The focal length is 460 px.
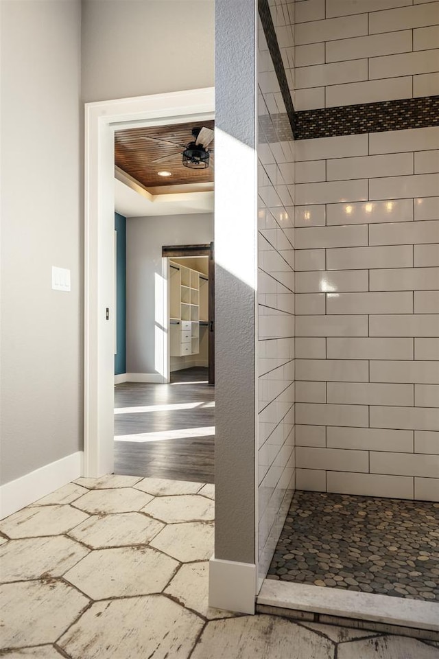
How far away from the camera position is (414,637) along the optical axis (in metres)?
1.27

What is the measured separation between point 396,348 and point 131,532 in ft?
4.87

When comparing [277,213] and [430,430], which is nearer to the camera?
[277,213]

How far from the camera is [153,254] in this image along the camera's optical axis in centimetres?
725

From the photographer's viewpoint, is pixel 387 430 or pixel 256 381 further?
pixel 387 430

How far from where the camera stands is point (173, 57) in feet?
8.05

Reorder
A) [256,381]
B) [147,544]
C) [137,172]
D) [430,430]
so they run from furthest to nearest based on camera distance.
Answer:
[137,172]
[430,430]
[147,544]
[256,381]

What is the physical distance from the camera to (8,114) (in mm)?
2084

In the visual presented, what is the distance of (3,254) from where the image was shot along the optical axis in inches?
81.4

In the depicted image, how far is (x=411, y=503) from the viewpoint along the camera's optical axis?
86.9 inches

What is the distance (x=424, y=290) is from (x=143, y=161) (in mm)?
4003

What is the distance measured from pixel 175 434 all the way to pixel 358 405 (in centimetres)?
173

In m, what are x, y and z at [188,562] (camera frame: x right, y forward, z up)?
(-0.11, 1.67, -0.84)

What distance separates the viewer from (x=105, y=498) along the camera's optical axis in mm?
2295

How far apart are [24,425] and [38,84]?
167 centimetres

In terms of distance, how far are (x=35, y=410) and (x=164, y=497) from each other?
77 cm

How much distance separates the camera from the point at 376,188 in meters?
2.29

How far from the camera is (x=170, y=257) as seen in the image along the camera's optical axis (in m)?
7.35

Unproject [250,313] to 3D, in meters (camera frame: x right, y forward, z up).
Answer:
(0.09, 1.38, 0.05)

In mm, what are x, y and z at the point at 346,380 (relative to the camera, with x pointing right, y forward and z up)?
(641, 2334, -258)

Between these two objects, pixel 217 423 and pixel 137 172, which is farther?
pixel 137 172

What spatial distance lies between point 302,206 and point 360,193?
0.95 ft

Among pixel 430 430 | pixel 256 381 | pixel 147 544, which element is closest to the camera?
pixel 256 381
